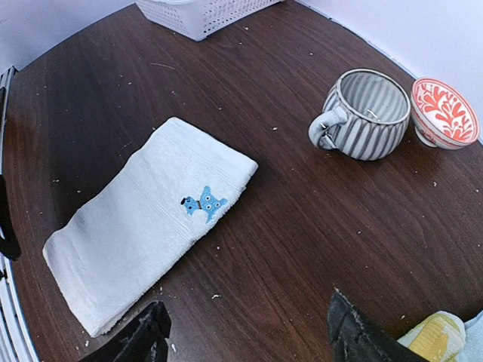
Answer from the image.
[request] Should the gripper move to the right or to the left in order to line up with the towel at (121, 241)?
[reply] left
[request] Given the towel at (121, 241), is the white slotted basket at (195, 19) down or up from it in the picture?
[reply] up
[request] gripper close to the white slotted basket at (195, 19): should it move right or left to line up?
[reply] left
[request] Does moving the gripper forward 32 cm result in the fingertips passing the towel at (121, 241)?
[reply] Yep.
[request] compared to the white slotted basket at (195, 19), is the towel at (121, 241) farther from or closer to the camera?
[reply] closer
